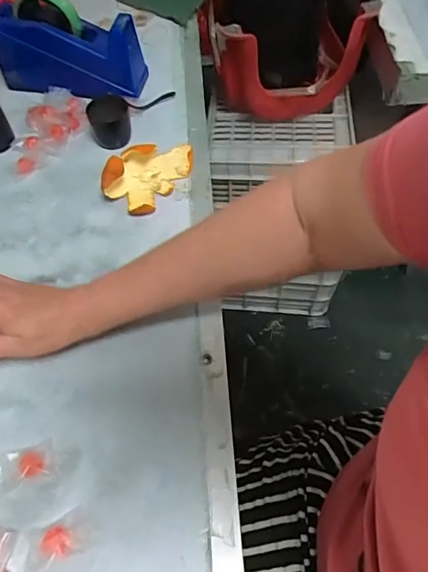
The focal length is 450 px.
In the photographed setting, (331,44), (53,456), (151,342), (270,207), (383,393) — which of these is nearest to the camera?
(270,207)

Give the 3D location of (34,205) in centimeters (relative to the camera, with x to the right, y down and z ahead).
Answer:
(-21.2, -9.5, 53.8)

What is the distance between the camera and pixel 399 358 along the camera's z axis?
3.618ft

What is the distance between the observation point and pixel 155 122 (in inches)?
25.47

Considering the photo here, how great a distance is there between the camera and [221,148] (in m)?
0.813

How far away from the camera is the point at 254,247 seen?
1.241 ft

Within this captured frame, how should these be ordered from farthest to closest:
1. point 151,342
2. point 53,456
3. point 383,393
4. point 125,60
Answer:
point 383,393, point 125,60, point 151,342, point 53,456

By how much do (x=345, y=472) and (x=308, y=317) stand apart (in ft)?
2.480

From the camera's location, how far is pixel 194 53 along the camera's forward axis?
2.394 feet

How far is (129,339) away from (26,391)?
107 mm

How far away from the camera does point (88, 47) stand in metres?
0.613

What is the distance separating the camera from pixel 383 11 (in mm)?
699

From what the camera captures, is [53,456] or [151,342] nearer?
[53,456]

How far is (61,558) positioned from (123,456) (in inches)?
3.42

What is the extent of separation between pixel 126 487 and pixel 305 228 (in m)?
0.264

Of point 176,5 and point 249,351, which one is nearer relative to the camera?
point 176,5

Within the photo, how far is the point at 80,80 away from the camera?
2.123 ft

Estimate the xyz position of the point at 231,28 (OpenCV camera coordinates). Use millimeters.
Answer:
(26, -385, 680)

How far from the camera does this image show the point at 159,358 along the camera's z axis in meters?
0.448

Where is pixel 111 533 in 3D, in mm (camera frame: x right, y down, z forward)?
(-83, 199, 367)

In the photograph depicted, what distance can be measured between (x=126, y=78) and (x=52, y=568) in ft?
1.921

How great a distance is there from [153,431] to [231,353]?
27.78 inches

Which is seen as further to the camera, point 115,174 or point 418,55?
point 418,55
